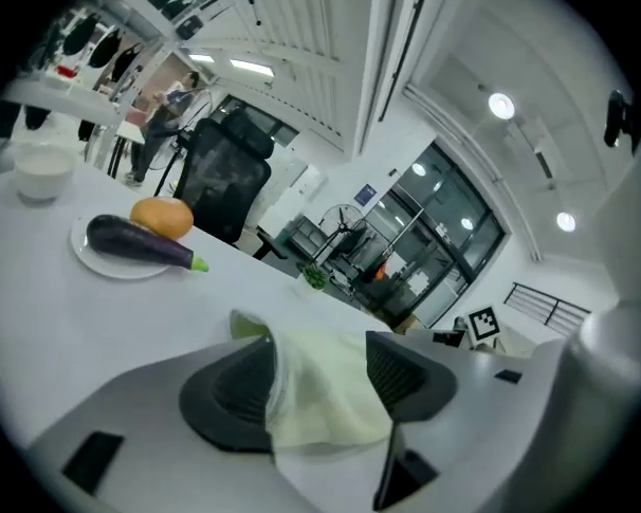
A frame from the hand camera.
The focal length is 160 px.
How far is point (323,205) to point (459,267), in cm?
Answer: 389.9 cm
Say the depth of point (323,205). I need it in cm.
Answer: 328.9 cm
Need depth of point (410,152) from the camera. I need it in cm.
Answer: 301.8 cm
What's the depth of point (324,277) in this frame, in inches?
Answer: 14.4 in
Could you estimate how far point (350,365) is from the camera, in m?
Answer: 0.272 m
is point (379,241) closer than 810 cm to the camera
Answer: yes
